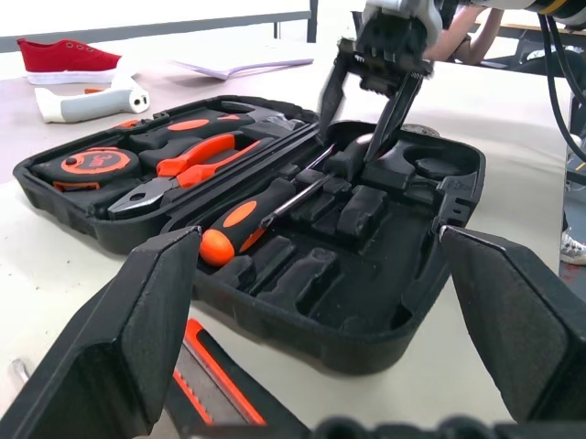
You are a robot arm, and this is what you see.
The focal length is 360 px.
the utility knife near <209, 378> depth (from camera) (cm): 14.3
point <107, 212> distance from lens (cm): 21.6
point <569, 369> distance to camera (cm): 5.9
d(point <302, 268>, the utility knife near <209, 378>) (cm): 6.5
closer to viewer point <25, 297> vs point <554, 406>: point <554, 406>
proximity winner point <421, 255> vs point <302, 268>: point <302, 268>
